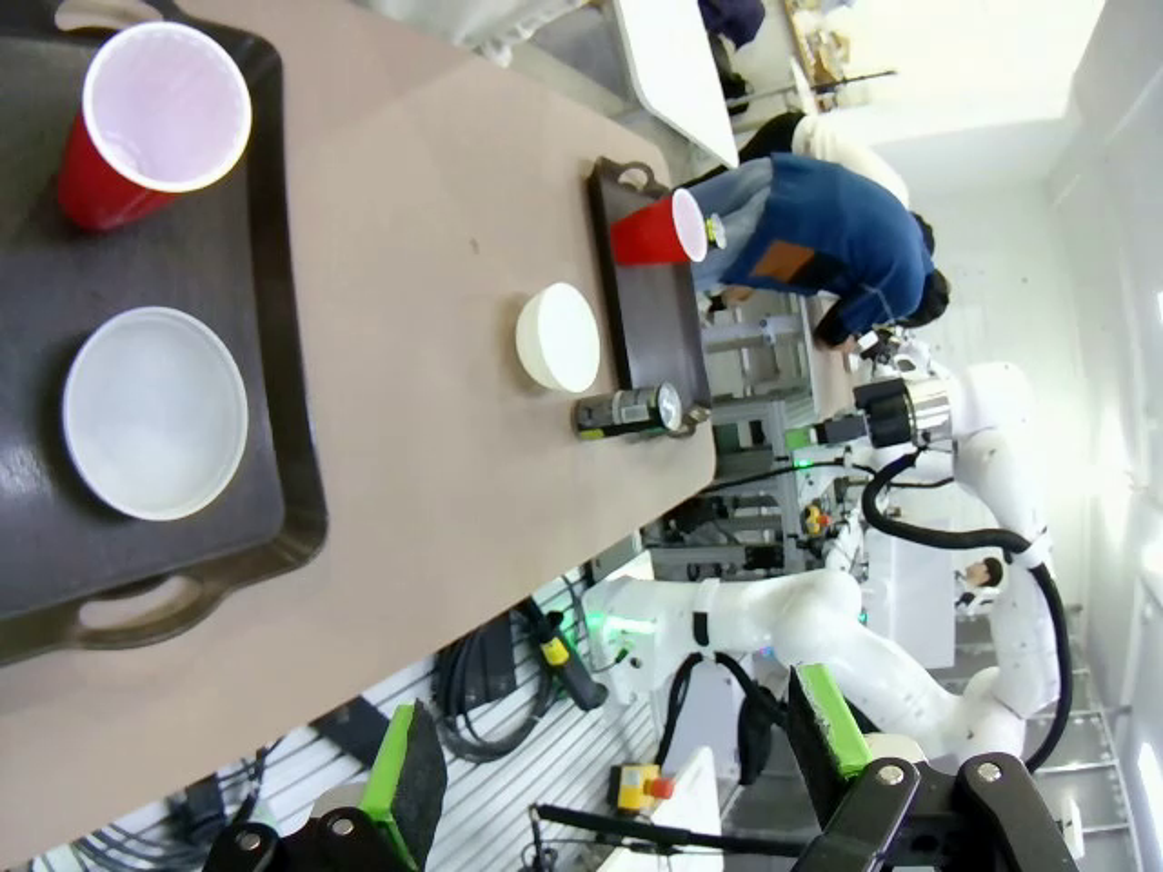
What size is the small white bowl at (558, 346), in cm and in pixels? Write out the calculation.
True size ~ 10.9 cm
Opposite edges: (557, 284), (557, 389)
Apparent size = 389 - 284 = 105 px
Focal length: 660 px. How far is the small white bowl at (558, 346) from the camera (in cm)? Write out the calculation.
Distance = focal length * true size / apparent size = 660 * 10.9 / 105 = 68.5 cm
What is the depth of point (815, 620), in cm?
84.7
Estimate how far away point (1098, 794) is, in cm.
276.1
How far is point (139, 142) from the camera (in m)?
0.307
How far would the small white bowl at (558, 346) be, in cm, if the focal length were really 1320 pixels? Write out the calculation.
Distance = focal length * true size / apparent size = 1320 * 10.9 / 105 = 137.0 cm
